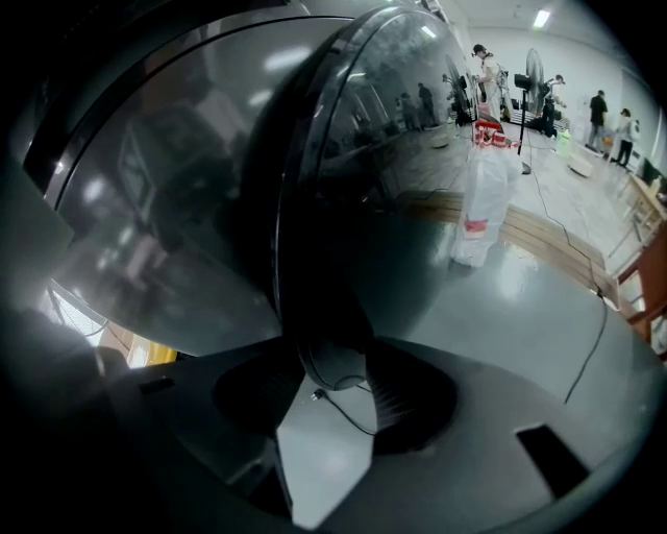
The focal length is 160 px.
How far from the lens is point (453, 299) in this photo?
0.557m

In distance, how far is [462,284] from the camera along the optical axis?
1.875 feet

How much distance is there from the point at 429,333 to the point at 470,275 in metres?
0.318

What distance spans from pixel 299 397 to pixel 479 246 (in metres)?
0.985

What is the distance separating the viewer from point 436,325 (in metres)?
0.536

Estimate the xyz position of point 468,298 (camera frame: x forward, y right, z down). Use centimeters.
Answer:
(53.0, 54.8, 15.5)

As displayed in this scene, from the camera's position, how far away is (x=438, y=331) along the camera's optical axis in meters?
0.521

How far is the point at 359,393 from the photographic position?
49.5 cm

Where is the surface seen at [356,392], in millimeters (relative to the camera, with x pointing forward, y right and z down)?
(500, 81, 503)

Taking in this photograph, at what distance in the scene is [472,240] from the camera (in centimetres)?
49.7

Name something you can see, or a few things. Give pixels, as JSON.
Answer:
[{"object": "glossy door", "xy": [344, 188]}]

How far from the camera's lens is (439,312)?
0.560 metres

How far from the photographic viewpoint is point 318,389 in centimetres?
54.7
